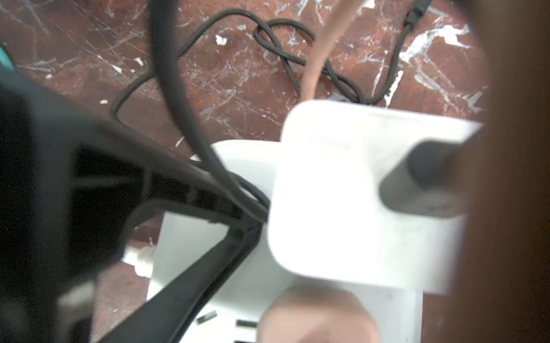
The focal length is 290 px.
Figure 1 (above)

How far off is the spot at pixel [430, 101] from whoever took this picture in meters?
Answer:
0.146 meters
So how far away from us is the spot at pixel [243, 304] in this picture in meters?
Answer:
0.104 meters
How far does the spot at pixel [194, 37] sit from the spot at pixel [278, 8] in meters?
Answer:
0.046 meters
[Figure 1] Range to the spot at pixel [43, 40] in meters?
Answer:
0.170 meters
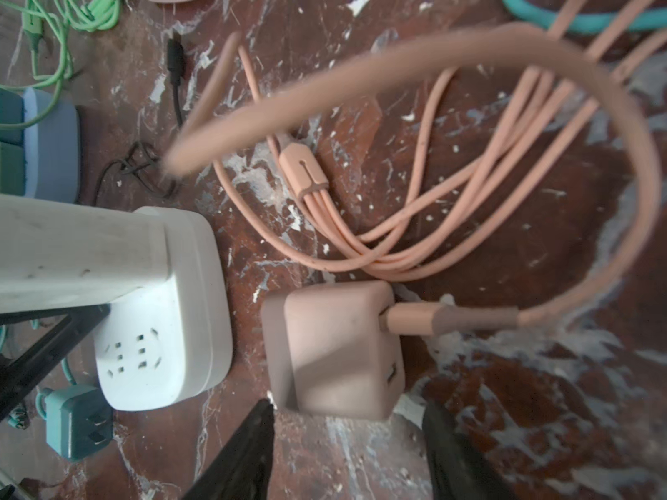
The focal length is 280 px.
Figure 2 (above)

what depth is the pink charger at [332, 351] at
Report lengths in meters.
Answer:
0.090 meters
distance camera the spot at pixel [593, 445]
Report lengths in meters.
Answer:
0.077 meters
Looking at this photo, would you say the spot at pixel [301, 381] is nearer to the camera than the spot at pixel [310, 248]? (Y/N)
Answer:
Y
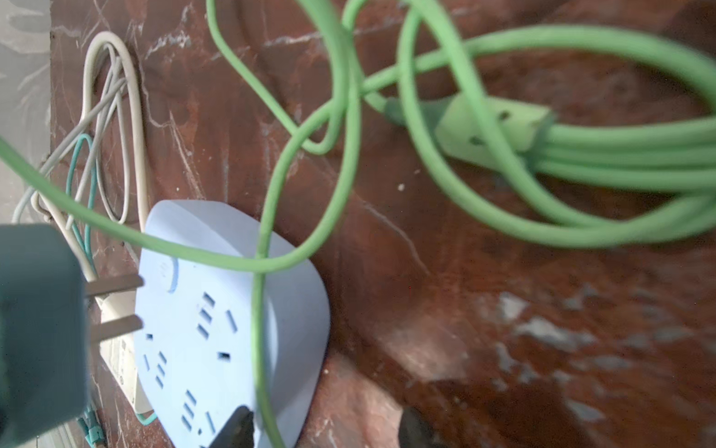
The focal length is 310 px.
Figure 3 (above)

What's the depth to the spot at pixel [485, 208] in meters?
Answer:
0.079 meters
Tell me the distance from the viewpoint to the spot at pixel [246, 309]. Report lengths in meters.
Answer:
0.093 meters
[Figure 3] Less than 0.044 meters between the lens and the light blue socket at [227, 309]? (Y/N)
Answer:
N
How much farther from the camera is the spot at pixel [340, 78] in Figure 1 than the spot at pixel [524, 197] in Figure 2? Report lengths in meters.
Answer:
0.066 meters
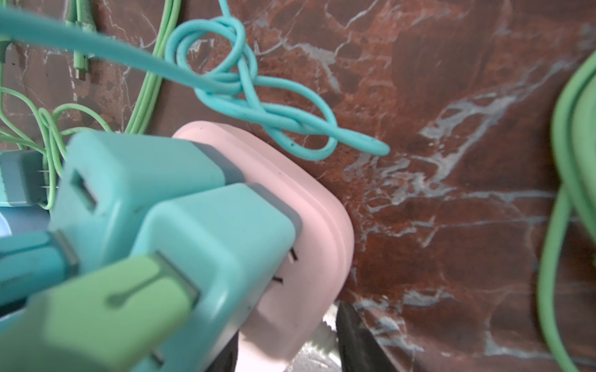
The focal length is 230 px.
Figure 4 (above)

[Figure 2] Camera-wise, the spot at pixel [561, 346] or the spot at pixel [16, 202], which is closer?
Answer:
the spot at pixel [561, 346]
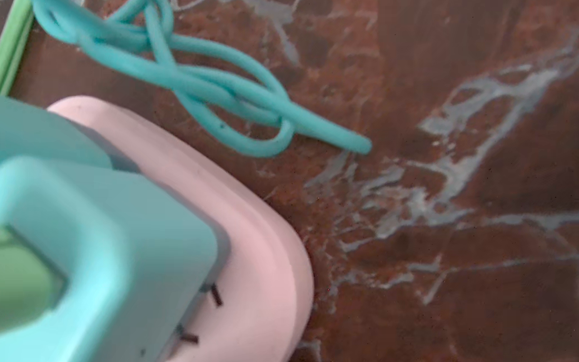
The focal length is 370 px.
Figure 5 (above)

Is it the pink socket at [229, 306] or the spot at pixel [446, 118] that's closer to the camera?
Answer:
the pink socket at [229, 306]
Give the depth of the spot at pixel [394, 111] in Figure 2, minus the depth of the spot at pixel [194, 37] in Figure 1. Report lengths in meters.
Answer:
-0.053 meters
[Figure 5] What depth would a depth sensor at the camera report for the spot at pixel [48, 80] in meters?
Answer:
0.141 meters
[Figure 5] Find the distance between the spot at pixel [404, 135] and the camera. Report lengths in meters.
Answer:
0.111 meters
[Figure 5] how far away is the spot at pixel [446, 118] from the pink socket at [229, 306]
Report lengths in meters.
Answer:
0.072 meters
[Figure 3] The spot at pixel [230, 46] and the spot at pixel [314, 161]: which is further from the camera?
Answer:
the spot at pixel [230, 46]
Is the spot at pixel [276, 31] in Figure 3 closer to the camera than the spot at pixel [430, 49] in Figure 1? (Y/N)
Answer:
Y
